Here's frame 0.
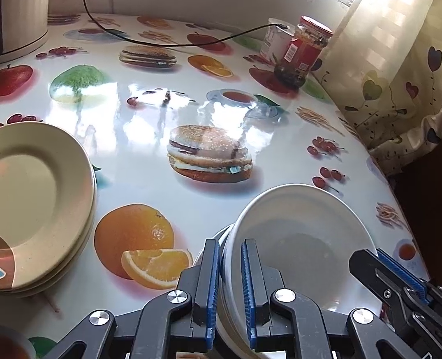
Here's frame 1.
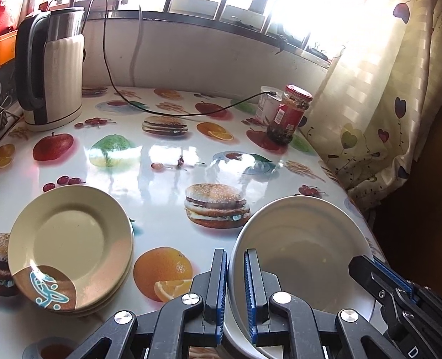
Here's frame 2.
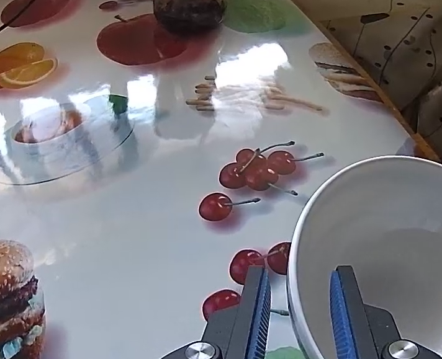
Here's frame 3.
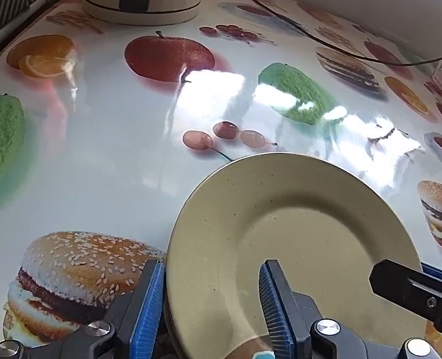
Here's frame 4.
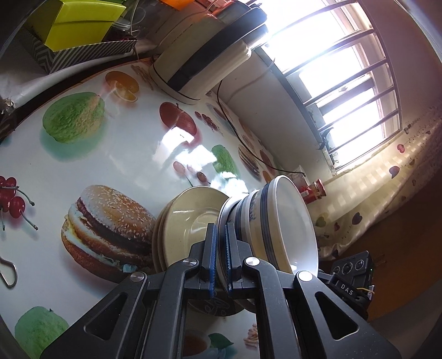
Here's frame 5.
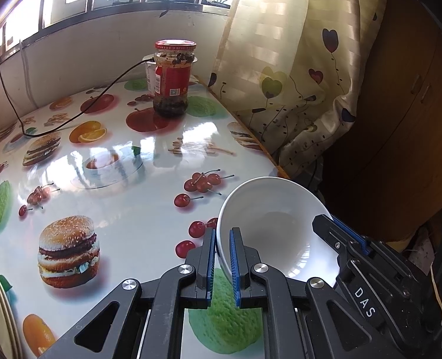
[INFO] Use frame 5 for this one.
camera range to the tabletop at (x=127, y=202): 188 mm
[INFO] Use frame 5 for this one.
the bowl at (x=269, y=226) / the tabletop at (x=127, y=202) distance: 156 mm
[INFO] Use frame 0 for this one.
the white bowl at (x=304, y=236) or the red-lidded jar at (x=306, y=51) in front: the white bowl
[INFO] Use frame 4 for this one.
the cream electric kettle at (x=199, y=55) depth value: 191 mm
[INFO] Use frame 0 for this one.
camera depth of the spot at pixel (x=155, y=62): 353 mm
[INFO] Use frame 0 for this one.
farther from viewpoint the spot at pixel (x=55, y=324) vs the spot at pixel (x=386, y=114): the spot at pixel (x=386, y=114)
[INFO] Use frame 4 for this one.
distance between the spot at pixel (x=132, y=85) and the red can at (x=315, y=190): 583 mm
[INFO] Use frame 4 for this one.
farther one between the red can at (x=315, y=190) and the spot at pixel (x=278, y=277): the red can at (x=315, y=190)
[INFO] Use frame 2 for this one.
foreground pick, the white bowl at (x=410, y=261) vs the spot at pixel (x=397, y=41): the white bowl at (x=410, y=261)
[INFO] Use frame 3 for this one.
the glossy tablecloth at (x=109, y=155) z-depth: 187 mm
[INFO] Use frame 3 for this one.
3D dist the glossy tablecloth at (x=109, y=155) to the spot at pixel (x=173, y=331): 120 mm
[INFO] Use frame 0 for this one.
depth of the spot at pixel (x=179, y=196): 225 mm
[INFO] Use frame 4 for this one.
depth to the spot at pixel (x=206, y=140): 317 mm
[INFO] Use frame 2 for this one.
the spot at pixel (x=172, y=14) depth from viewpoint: 301 mm
